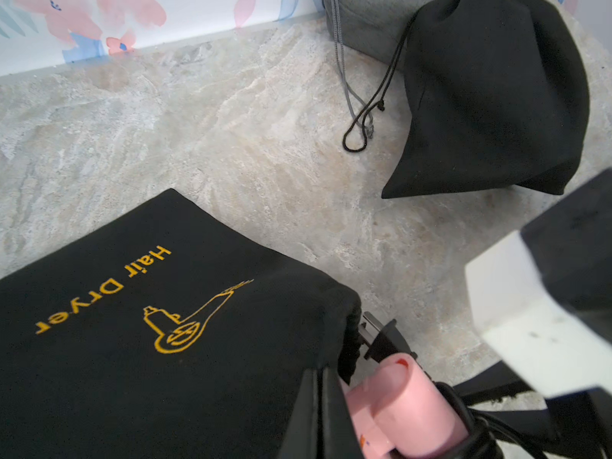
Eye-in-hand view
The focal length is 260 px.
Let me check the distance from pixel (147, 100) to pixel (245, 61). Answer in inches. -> 5
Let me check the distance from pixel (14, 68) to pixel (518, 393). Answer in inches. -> 23
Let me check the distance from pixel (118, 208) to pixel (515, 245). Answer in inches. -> 13
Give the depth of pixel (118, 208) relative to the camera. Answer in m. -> 0.28
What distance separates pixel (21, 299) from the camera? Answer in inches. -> 9
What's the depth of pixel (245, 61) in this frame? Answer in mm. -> 359
